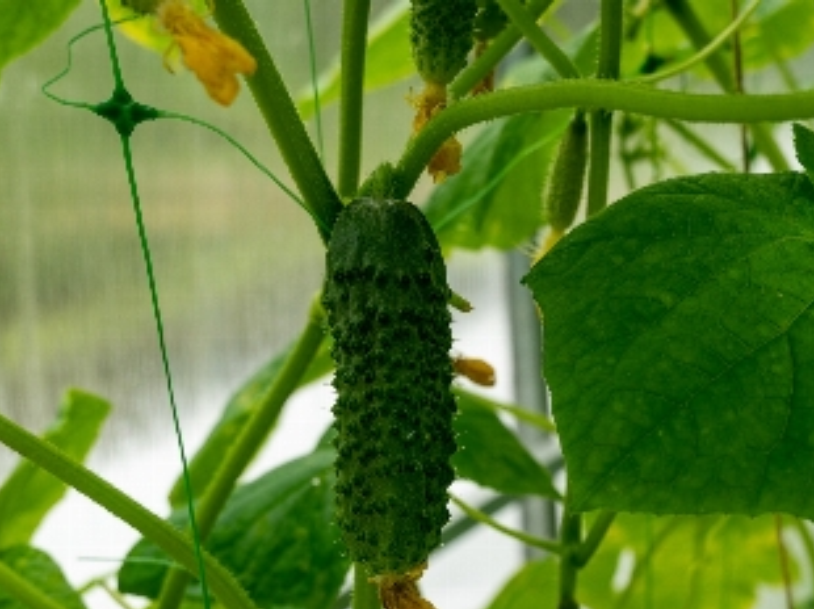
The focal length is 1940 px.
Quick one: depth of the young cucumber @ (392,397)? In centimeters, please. The young cucumber @ (392,397) sits about 45 cm away.
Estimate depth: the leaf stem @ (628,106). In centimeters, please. 43 cm from the camera.
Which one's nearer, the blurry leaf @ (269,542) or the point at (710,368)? The point at (710,368) is in front.
